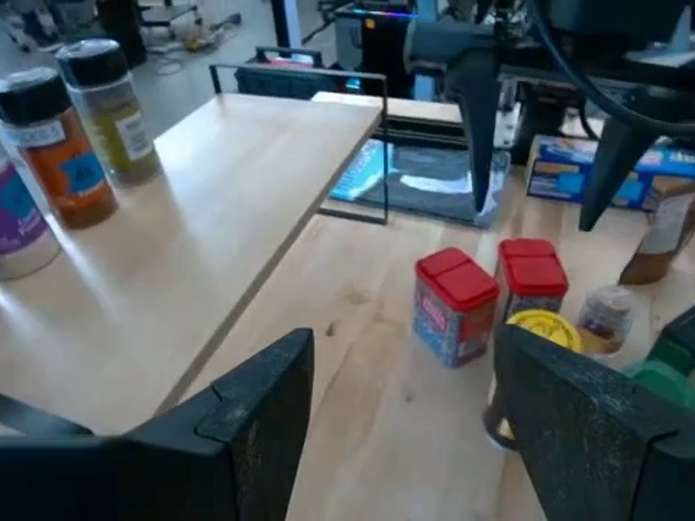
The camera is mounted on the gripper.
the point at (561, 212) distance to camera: 0.576 metres
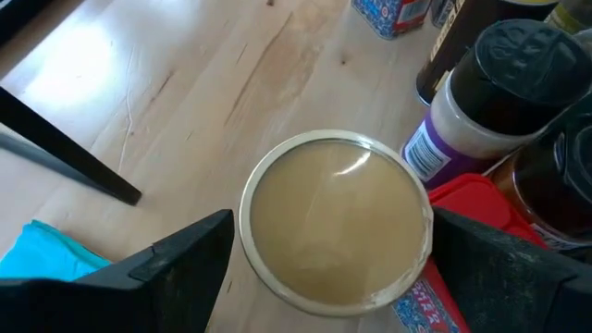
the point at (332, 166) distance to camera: 0.099 metres
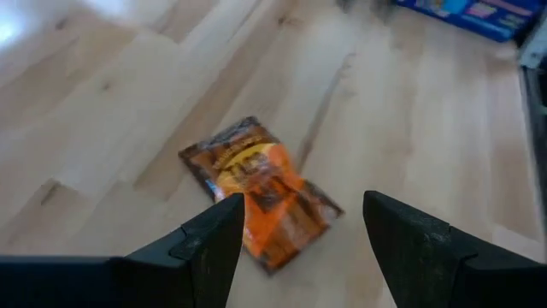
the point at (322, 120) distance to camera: 0.282 metres
